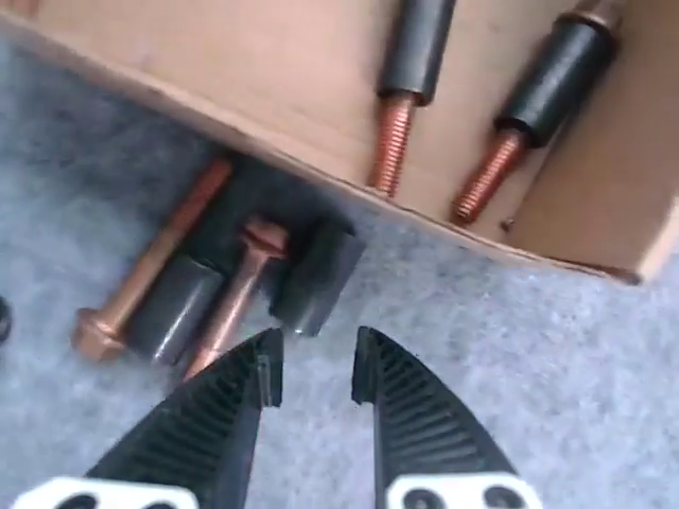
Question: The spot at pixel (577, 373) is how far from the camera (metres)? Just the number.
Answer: 0.168

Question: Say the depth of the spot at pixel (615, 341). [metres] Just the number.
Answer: 0.167

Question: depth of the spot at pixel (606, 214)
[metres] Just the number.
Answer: 0.117

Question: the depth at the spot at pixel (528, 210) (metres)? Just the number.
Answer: 0.156

